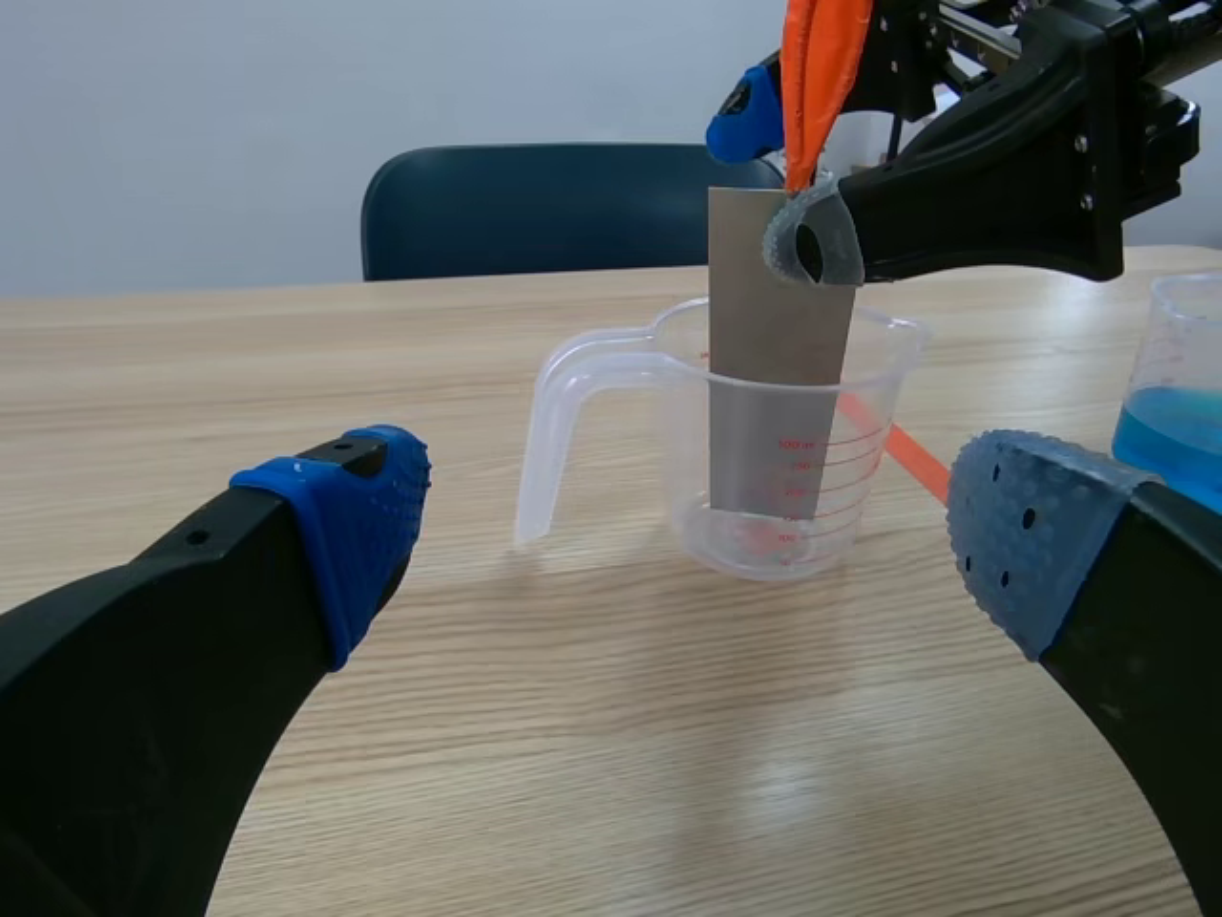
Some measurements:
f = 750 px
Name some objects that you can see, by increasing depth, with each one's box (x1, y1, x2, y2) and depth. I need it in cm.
- gray rectangular card: [708, 187, 855, 520]; 24.5 cm
- clear plastic measuring cup: [516, 300, 928, 581]; 25.5 cm
- cup with blue liquid: [1113, 275, 1222, 512]; 30.2 cm
- orange strip: [838, 394, 949, 506]; 38.1 cm
- dark blue chair: [363, 143, 783, 281]; 72.6 cm

